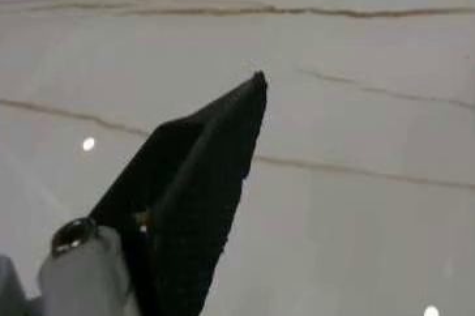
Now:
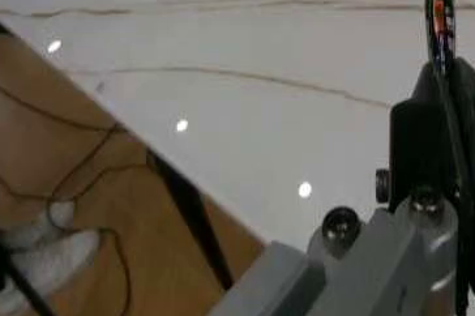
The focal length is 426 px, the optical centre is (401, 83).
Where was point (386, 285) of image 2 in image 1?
on the gripper
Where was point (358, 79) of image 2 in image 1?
[118, 100]
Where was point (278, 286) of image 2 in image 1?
on the gripper
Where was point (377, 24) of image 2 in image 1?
[160, 31]
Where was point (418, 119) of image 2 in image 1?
on the gripper
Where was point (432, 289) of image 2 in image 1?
on the gripper
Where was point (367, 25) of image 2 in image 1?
[148, 33]
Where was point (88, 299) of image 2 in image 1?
out of view
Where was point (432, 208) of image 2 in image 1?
on the gripper
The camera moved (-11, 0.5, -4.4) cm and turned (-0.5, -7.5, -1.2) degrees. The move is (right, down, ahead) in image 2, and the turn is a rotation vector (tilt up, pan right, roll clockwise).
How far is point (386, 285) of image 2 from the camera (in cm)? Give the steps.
Match in image 1: it moves with the camera, so can't triangulate
Depth ≈ 7.0 cm
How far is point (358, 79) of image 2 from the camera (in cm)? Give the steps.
Match in image 1: (118, 100)
Lens distortion: small
Without the rotation = (118, 100) rotated by (0.5, 7.5, 1.2) degrees = (192, 90)
Disparity in x = 192 - 358 = -166 px
Pixels from centre = 192 - 401 = -209 px
Depth = (focal length · move right - pixels from centre · move ahead) / disparity = (426 · (-11) - (-209) · (-4.4)) / (-166) = (-4686 - 919.6) / (-166) = -5605.6 / (-166) = 33.8 cm
